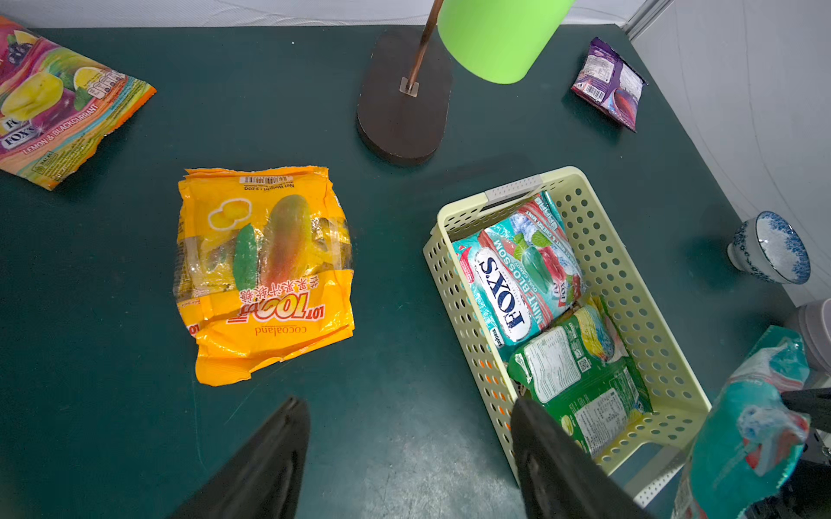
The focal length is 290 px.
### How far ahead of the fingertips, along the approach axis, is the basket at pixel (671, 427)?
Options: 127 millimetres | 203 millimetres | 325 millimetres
127 millimetres

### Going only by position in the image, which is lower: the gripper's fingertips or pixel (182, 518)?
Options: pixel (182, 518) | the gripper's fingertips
pixel (182, 518)

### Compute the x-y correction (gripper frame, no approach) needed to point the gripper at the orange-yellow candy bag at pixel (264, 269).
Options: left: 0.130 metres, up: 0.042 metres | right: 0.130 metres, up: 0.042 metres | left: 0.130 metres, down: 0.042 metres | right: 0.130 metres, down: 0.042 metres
left: 0.130 metres, down: 0.042 metres

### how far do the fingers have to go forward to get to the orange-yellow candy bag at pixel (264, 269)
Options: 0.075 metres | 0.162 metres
0.162 metres

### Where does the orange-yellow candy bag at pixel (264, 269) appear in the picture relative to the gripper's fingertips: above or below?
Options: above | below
above

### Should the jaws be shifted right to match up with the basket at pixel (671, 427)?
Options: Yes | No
Yes

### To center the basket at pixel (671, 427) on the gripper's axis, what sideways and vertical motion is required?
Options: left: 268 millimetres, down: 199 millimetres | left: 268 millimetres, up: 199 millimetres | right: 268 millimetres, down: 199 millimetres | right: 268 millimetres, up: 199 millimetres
right: 268 millimetres, down: 199 millimetres

